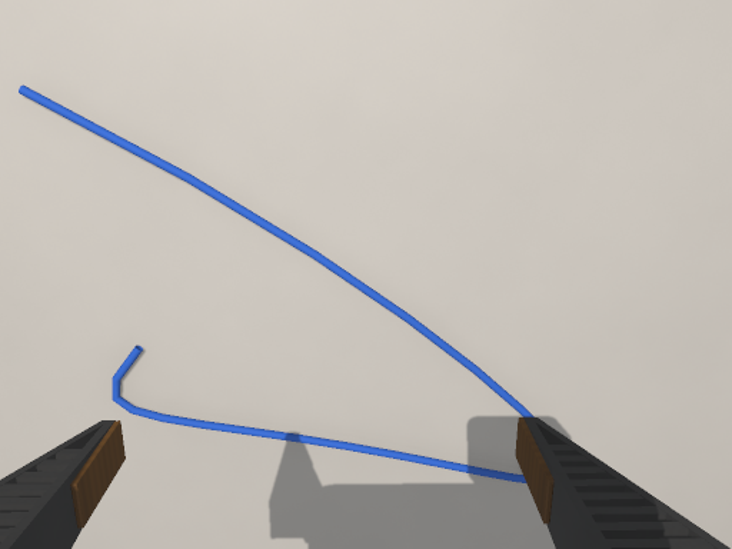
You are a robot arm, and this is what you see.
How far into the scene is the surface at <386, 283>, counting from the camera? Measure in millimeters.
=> 250 millimeters
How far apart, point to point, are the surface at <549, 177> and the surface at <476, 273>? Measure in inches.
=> 1.8 inches
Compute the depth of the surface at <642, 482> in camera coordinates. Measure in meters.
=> 0.277 meters
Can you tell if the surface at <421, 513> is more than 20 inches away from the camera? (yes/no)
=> no
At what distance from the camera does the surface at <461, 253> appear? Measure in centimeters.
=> 24.7 centimeters
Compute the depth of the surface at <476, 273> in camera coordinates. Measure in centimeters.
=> 24.9 centimeters
